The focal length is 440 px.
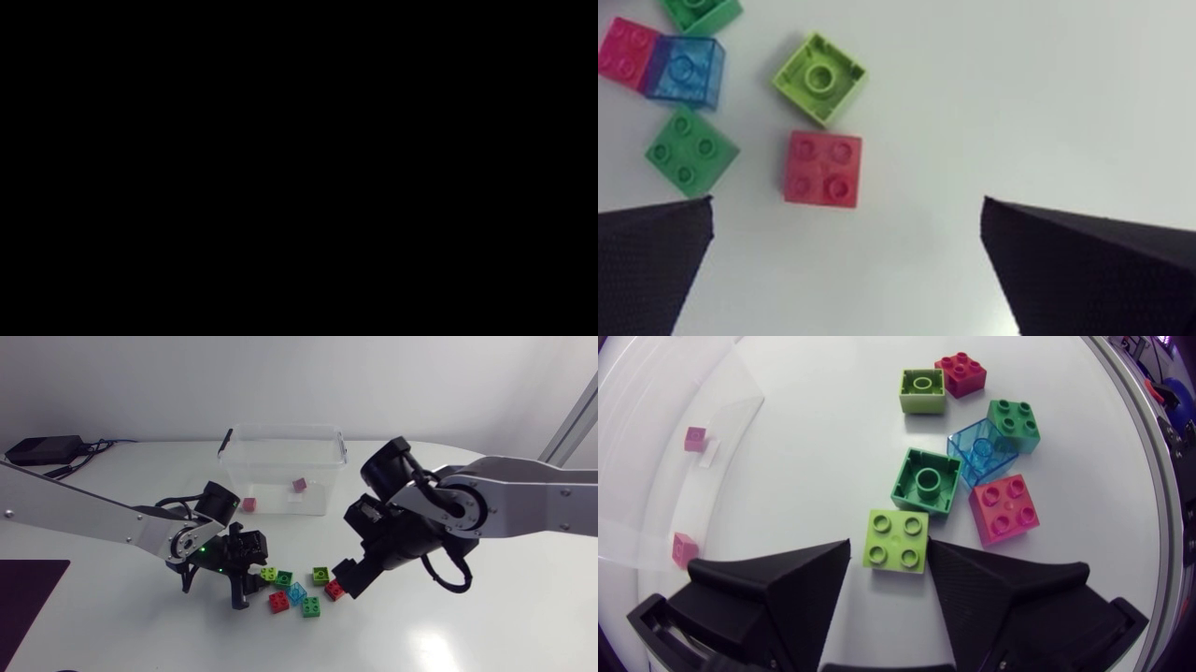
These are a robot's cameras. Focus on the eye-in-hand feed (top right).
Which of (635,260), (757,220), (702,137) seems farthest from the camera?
(757,220)

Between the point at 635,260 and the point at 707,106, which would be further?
the point at 707,106

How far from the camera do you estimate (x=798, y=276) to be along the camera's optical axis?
0.20 m

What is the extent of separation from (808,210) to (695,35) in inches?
3.98

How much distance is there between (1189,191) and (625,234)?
281 millimetres

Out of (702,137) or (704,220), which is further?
(702,137)

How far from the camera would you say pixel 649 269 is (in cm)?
7.0

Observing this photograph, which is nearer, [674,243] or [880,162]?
[674,243]

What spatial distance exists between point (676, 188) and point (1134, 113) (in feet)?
0.83

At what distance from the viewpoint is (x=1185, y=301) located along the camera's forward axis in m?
0.04

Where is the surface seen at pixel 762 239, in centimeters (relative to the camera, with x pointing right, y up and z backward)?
(-6.4, -3.6, -20.4)

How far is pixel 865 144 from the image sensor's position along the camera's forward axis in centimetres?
21.2

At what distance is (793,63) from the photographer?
19.0 centimetres

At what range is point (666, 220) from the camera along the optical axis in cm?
7.4

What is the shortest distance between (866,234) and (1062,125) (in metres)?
0.12

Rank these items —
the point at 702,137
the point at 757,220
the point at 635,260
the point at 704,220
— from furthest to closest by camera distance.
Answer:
the point at 757,220 > the point at 702,137 > the point at 704,220 > the point at 635,260

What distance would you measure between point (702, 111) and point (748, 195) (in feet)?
0.16

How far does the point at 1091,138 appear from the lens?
0.23 meters

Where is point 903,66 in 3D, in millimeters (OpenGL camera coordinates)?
(4, 50, -216)

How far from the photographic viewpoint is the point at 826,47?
194 mm

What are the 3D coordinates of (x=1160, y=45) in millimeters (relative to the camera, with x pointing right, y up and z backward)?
(167, 69, -235)

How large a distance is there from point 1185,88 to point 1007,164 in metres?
0.14

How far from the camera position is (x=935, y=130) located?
21.6 centimetres
